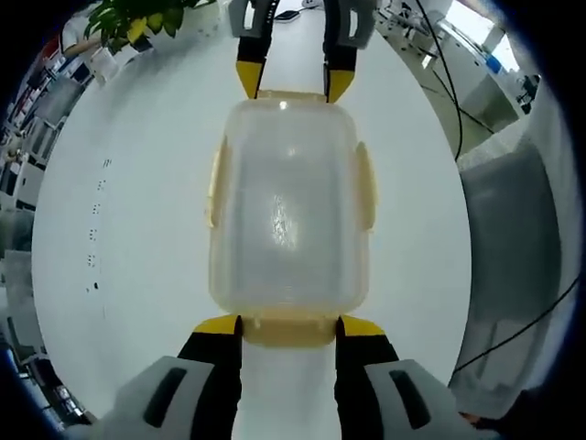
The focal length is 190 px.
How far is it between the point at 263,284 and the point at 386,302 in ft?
0.474

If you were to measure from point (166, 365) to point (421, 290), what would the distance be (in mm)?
264

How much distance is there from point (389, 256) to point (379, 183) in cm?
8.9

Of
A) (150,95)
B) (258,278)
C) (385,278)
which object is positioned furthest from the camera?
(150,95)

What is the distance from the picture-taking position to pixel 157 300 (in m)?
0.189

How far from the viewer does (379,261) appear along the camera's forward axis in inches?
8.00

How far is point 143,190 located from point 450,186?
46.1 centimetres

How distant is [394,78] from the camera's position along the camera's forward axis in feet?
0.871

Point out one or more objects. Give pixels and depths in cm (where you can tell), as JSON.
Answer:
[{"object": "white tabletop", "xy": [137, 229], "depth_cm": 20.4}, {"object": "container", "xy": [288, 206]}]

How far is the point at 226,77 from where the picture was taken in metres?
0.253

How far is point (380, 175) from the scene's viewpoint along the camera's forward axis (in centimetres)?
22.2

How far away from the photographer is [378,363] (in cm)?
5.8

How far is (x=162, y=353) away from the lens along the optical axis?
0.175 metres

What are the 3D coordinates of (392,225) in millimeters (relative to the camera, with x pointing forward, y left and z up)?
(211, -123, 1)

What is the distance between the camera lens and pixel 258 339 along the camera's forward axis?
106 mm

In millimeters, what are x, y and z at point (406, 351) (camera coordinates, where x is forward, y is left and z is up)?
(182, -153, -165)

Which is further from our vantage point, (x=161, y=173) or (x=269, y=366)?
(x=161, y=173)

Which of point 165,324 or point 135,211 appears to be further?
point 135,211
